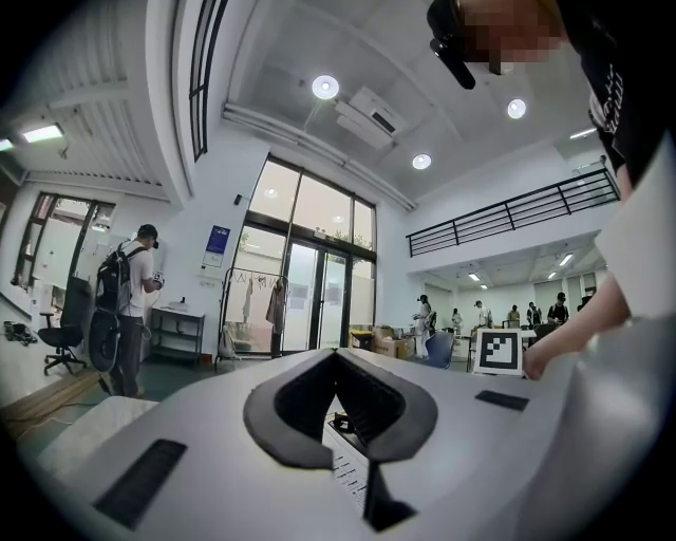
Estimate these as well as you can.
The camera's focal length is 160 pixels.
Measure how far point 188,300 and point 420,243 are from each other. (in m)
5.47
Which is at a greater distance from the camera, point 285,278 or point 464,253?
point 464,253
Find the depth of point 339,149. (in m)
3.64
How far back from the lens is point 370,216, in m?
4.56
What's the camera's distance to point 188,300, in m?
1.79
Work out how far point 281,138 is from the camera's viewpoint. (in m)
2.75
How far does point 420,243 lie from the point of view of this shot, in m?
4.38
